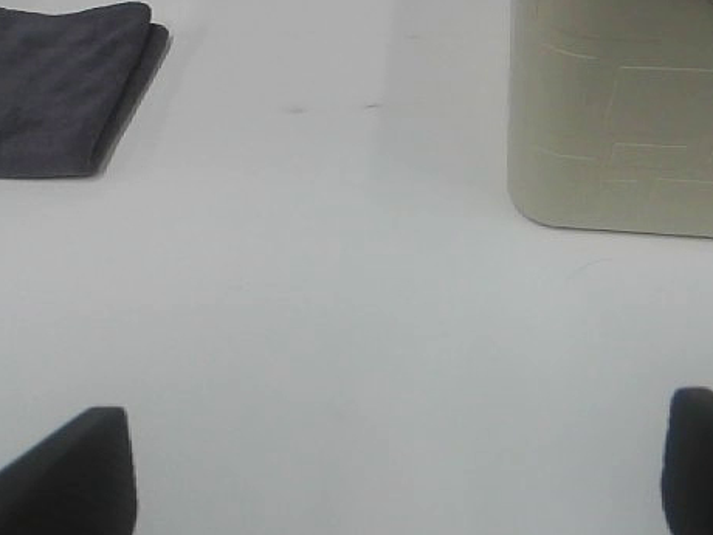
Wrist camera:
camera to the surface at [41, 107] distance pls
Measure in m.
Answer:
0.530 m or so.
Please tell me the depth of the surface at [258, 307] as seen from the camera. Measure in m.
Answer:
The camera is 0.439 m from the surface at [258, 307].
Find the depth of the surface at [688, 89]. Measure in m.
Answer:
Around 0.362 m.
